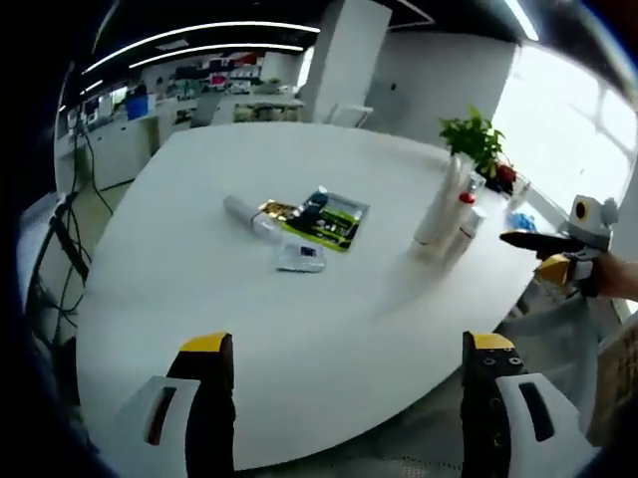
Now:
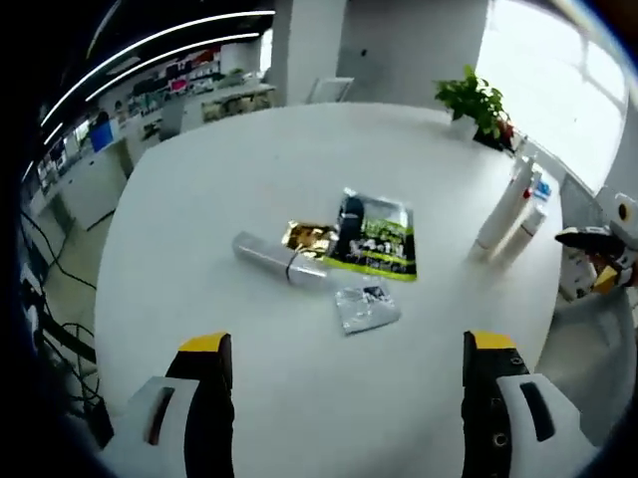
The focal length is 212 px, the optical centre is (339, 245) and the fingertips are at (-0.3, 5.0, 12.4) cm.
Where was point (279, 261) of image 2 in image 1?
[248, 214]
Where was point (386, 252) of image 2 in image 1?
[331, 230]
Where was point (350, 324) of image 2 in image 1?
[281, 264]
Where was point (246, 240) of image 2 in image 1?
[231, 199]
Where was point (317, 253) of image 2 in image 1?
[279, 220]
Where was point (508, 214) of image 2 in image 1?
[439, 210]
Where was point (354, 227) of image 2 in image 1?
[314, 211]
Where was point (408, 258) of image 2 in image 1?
[346, 238]
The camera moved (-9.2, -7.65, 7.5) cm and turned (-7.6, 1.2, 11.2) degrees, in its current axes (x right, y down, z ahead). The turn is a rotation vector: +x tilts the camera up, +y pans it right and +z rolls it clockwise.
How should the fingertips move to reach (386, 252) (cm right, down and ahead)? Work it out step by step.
In image 1: (331, 230)
Lens distortion: small
Corrected for the turn = (331, 230) rotated by (7.6, -1.2, -11.2) degrees = (321, 204)
Disparity in x = 321 - 386 = -65 px
Pixels from centre = 321 - 339 = -18 px
Depth = (focal length * move right - pixels from centre * move ahead) / disparity = (212 * (-9.2) - (-18) * 7.5) / (-65) = (-1950.4 - (-135)) / (-65) = -1815.4 / (-65) = 27.9 cm
Right of the camera = (x - centre x) * depth / focal length = (386 - 339) * 27.9 / 212 = 6.2 cm
Down from the camera = (y - centre y) * depth / focal length = (252 - 245) * 27.9 / 212 = 0.9 cm
Offset = (right, down, depth) - fingertips = (6.2, 0.9, 27.9) - (-0.3, 5.0, 12.4) = (6.5, -4.1, 15.5) cm
Between the fingers? no
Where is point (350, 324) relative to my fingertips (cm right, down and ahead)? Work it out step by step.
In image 1: (281, 264)
Lens distortion: small
Corrected for the turn = (281, 264) rotated by (7.6, -1.2, -11.2) degrees = (279, 247)
Disparity in y = 247 - 324 = -77 px
Pixels from centre = 247 - 245 = 2 px
Depth = (focal length * move down - pixels from centre * move ahead) / disparity = (212 * (-7.65) - 2 * 7.5) / (-77) = (-1621.8 - 15) / (-77) = -1636.8 / (-77) = 21.3 cm
Right of the camera: about 1.1 cm
Down from the camera: about 8.3 cm
Offset = (right, down, depth) - fingertips = (1.1, 8.3, 21.3) - (-0.3, 5.0, 12.4) = (1.4, 3.3, 8.9) cm
Between the fingers? no
